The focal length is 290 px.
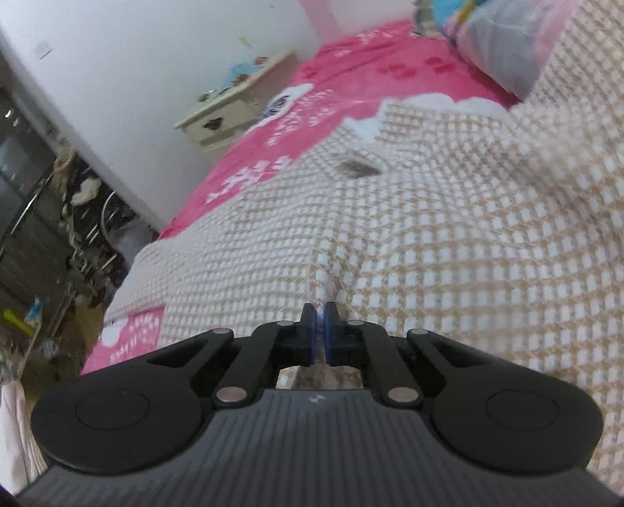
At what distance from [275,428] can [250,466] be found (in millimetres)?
10

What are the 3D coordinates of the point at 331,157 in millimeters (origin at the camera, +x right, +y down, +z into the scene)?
(26, -123, 394)

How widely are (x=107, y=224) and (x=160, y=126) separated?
2.300 ft

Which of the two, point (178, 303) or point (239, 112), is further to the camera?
point (239, 112)

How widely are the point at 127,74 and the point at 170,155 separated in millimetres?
504

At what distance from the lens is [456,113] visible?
0.29 m

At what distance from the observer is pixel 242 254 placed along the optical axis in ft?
1.17

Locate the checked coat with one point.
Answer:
(449, 242)

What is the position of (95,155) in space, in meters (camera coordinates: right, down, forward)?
(-1.057, -0.439, 1.073)

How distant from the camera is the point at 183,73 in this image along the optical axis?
1189mm

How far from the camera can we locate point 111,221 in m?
1.44

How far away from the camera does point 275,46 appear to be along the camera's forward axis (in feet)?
3.71

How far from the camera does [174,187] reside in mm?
1393

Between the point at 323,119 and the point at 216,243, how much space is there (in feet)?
1.03

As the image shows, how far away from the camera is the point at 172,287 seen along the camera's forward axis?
0.38m

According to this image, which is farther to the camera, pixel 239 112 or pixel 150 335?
pixel 239 112

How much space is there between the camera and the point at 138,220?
4.849 feet

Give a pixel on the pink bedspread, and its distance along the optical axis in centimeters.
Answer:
(312, 98), 62.2 centimeters

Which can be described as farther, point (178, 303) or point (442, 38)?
point (442, 38)
